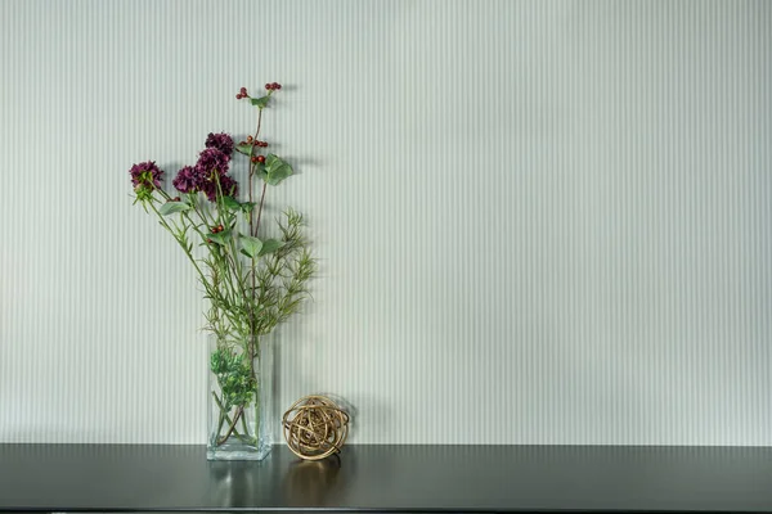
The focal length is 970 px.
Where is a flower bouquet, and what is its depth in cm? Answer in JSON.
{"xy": [236, 273], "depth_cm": 163.4}
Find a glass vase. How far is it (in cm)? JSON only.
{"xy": [239, 397], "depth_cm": 158.6}
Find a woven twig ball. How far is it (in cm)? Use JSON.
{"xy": [315, 427], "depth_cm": 158.6}
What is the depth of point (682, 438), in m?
1.656
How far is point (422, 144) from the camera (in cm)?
168.4
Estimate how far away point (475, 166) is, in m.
1.680
